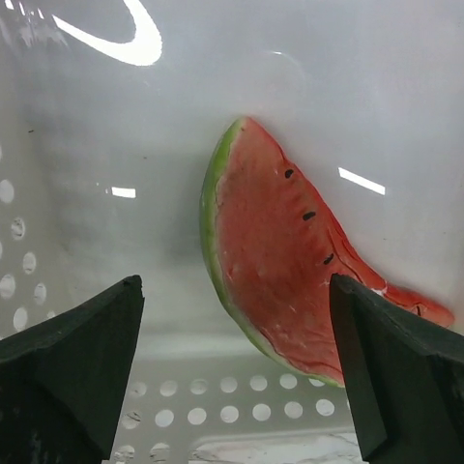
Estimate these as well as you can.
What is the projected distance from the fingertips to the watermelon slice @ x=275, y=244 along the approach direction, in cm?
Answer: 0.9 cm
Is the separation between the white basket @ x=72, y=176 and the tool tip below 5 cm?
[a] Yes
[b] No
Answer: b
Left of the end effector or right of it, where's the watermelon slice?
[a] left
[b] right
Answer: b
